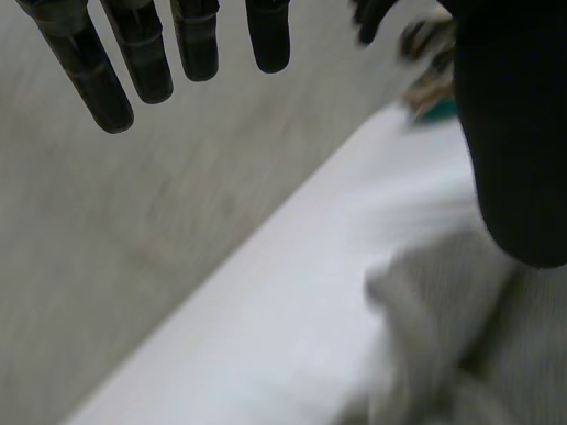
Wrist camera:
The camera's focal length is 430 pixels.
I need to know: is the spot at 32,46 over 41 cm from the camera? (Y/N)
Y
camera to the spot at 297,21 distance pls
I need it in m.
Its depth is about 0.909 m.
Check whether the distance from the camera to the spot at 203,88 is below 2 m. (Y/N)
Y
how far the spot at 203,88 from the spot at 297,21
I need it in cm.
Looks like 28.4 cm.
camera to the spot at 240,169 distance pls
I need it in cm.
About 80.2 cm.
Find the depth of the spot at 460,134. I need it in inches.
Looks like 23.2 in.
